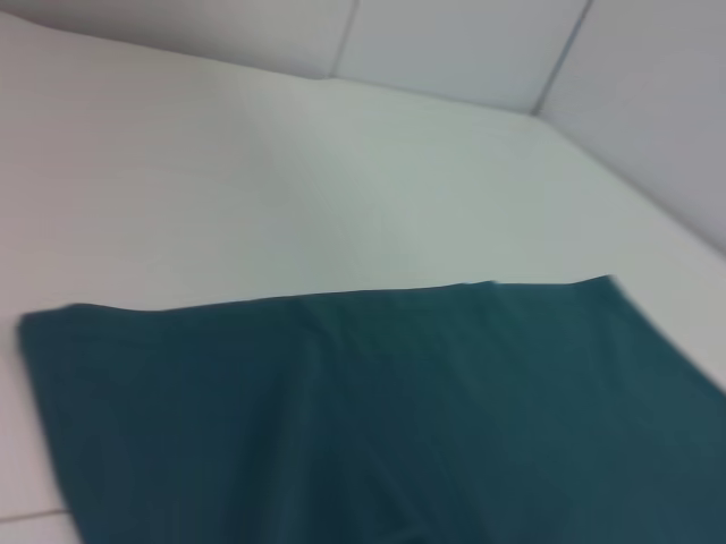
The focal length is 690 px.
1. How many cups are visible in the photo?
None are visible.
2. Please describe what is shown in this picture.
A dark teal piece of fabric lies on a white surface, with pale panels standing behind it.
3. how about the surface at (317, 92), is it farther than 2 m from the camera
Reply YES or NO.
NO
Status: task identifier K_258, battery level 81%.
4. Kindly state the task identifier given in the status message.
The task identifier is K_258.
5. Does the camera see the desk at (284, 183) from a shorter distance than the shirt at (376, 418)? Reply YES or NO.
NO
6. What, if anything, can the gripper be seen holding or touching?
No gripper contact is visible.
